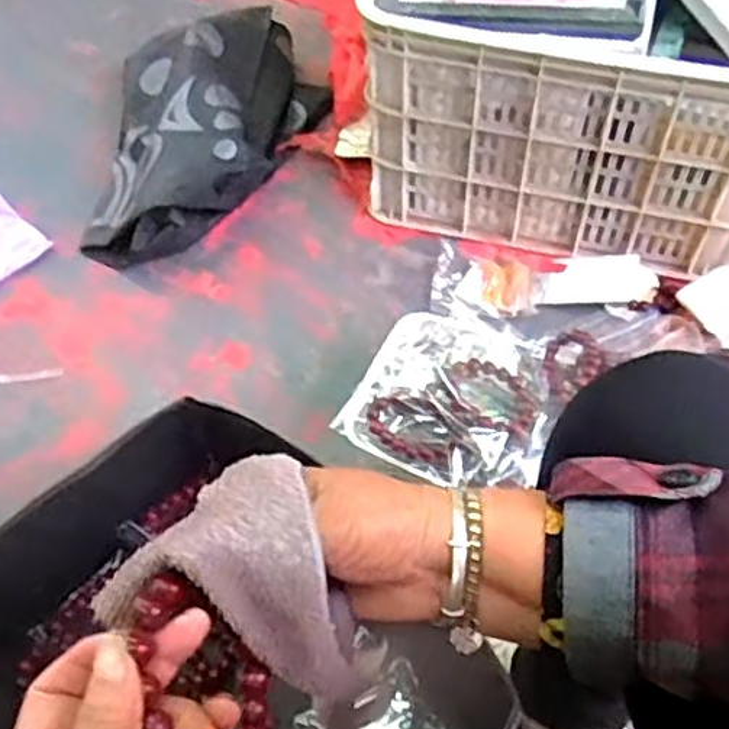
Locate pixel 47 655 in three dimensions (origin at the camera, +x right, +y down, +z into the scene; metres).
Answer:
(-0.296, 0.274, 0.807)

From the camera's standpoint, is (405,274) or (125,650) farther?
(405,274)

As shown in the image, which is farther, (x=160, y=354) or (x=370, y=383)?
(x=160, y=354)

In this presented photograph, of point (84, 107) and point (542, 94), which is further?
point (84, 107)

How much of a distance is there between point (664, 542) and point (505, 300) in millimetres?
768

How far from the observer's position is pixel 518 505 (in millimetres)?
367

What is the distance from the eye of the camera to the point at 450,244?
1.145 meters

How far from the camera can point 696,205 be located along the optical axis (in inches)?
40.13

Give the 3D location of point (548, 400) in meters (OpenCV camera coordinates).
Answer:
(0.179, 0.036, 0.821)

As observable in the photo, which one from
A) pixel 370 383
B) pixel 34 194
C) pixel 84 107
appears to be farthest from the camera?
pixel 84 107

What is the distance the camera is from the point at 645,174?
1.002 m

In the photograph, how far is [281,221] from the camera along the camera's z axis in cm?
119.8

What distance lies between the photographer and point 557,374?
87.1cm

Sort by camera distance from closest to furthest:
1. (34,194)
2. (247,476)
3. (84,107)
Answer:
(247,476) → (34,194) → (84,107)

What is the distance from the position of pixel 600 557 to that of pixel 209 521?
16.1 cm

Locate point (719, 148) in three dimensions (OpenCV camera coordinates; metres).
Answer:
(0.400, -0.241, 0.963)

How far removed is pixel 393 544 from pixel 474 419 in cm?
48.0

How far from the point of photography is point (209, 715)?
322 millimetres

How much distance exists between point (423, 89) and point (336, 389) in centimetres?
36.1

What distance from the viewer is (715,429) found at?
46.6 centimetres

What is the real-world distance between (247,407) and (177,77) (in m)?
0.518

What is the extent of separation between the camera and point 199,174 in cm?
107.9

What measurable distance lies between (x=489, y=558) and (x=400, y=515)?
4.2cm
